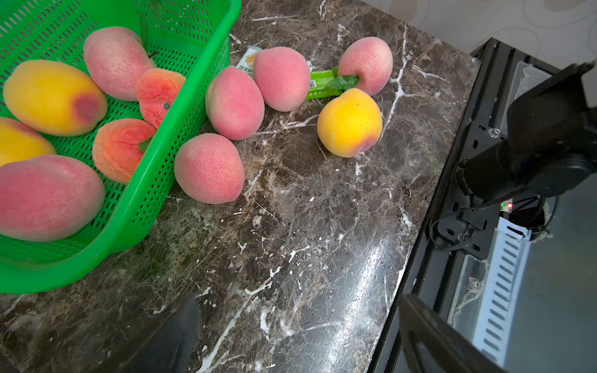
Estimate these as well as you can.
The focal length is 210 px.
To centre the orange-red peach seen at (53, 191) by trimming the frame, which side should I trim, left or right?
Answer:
right
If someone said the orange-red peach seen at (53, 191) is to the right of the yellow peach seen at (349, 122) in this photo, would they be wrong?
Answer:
yes
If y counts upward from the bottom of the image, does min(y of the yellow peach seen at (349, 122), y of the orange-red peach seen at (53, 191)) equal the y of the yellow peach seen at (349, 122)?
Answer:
no
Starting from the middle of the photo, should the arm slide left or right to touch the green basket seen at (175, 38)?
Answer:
left
